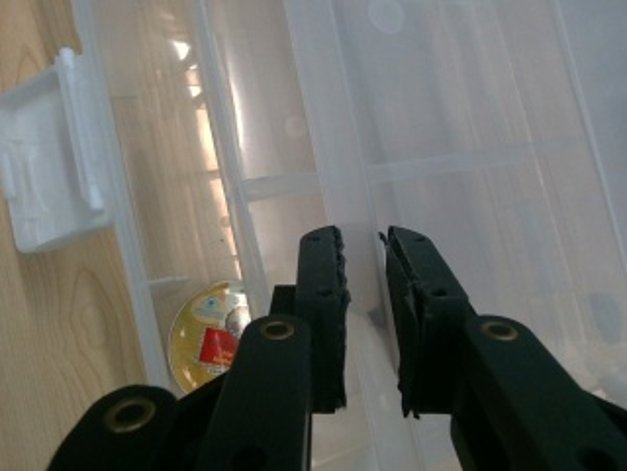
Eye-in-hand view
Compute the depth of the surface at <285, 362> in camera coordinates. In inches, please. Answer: approximately 2.5 inches
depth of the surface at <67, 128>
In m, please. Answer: approximately 0.167 metres
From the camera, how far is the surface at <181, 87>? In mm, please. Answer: approximately 271 millimetres
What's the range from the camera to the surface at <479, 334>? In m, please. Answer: approximately 0.069 metres
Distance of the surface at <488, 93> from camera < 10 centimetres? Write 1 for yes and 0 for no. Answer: 0
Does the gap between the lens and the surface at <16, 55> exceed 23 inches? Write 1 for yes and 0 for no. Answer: 0
